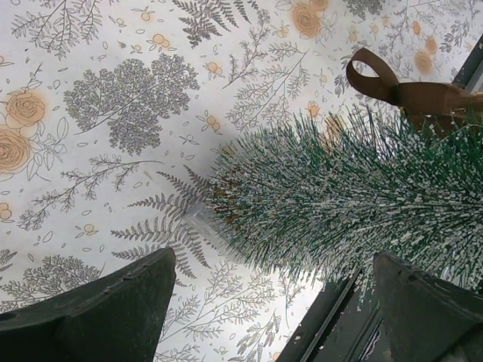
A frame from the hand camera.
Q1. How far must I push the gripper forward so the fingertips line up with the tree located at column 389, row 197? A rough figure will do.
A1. 4cm

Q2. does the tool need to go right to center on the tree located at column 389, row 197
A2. yes

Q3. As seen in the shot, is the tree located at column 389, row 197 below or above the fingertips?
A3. above

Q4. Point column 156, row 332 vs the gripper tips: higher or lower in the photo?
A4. lower

